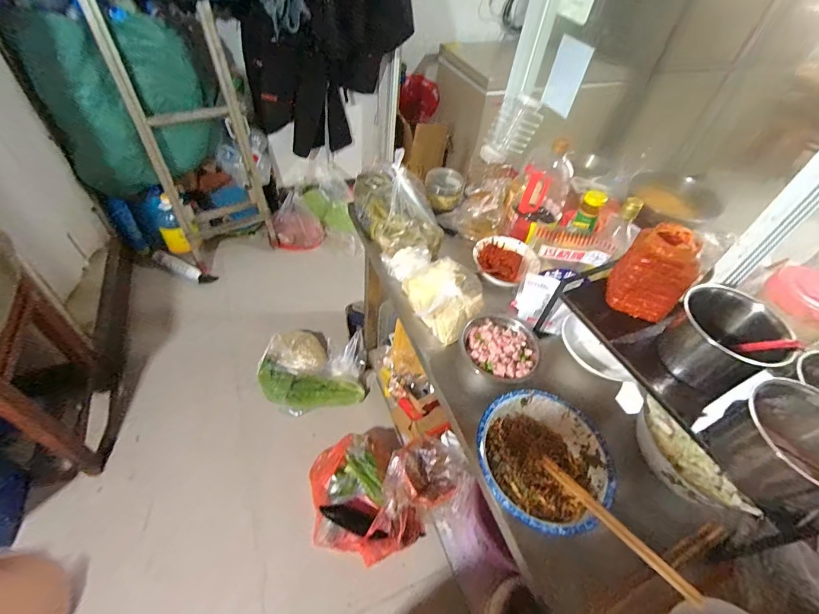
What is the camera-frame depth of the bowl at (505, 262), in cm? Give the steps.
Edges: (473, 261), (539, 261)
True size across the line of sight ≈ 15.5 cm
Size in pixels = 539 - 473 = 66 px
Focal length ≈ 390 px
Depth = focal length · true size / size in pixels = 390 · 15.5 / 66 = 91.6 cm
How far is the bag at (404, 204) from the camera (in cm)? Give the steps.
Edges: (388, 163), (431, 257)
True size across the line of sight ≈ 25.2 cm
Size in pixels = √((431 - 388)² + (257 - 163)²) = 103 px
Depth = focal length · true size / size in pixels = 390 · 25.2 / 103 = 95.4 cm
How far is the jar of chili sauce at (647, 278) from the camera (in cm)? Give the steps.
Edges: (689, 228), (624, 314)
True size across the line of sight ≈ 17.6 cm
Size in pixels = √((689 - 624)² + (314 - 228)²) = 108 px
Depth = focal length · true size / size in pixels = 390 · 17.6 / 108 = 63.6 cm
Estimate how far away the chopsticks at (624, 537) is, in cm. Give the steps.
Edges: (541, 460), (700, 602)
True size across the line of sight ≈ 28.3 cm
Size in pixels = √((700 - 541)² + (602 - 460)²) = 213 px
Depth = focal length · true size / size in pixels = 390 · 28.3 / 213 = 51.8 cm
